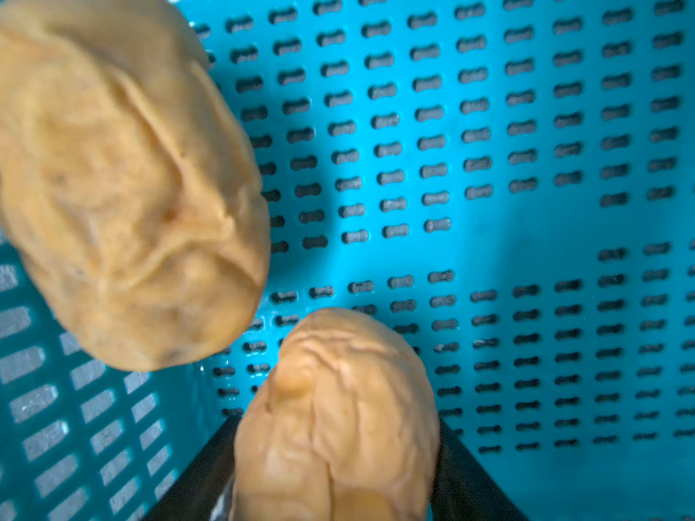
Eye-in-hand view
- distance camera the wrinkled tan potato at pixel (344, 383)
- 6.9 cm
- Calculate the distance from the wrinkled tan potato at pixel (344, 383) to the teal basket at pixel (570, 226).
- 10.1 cm
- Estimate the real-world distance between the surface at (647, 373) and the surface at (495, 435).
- 6.4 cm
